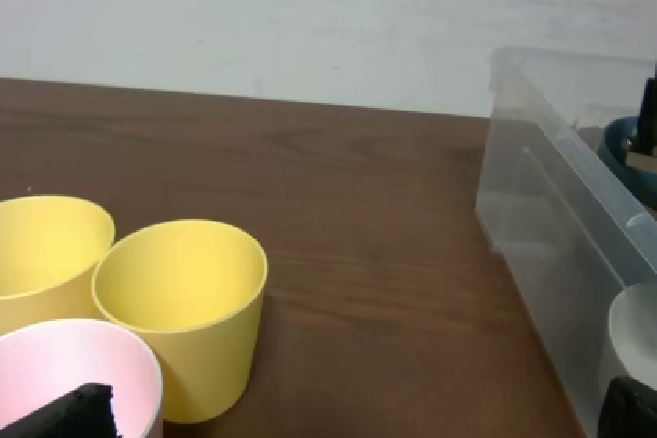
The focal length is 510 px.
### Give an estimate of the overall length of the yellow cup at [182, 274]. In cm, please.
10 centimetres

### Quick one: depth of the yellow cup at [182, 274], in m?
0.27 metres

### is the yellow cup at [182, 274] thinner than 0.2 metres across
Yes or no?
Yes

